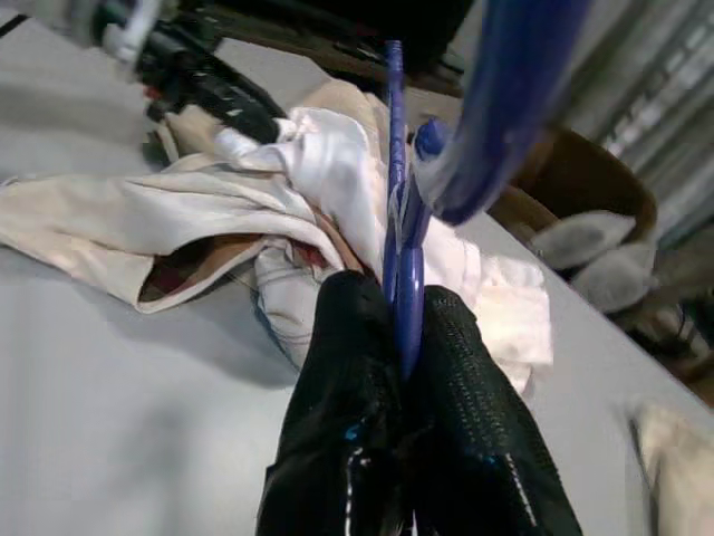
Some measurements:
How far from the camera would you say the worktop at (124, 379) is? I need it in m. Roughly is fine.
I'd say 0.26 metres.
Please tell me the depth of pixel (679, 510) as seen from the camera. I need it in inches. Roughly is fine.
14 inches.
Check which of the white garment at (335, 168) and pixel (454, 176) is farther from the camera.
The white garment at (335, 168) is farther.
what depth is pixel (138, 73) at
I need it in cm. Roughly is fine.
About 31 centimetres.
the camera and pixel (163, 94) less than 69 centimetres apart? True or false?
True
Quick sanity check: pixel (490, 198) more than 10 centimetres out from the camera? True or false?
False
